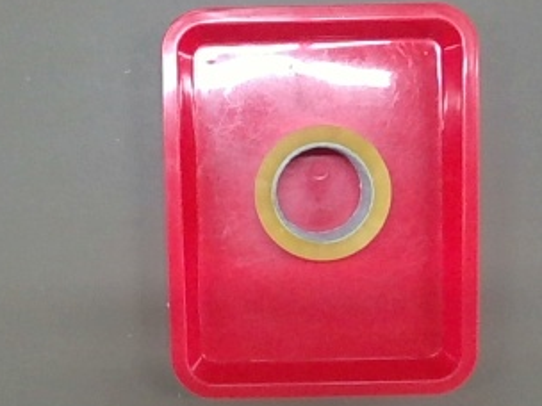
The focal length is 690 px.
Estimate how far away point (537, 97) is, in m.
0.602
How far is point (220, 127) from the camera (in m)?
0.608
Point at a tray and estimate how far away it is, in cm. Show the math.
Position in the image: (320, 20)
Edges: (319, 7), (327, 395)
Apparent size = √((327 - 319)² + (395 - 7)²) = 388 px
True size ≈ 32.9 cm
Distance = focal length × true size / apparent size = 690 × 32.9 / 388 = 58.5 cm
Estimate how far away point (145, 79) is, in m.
0.606
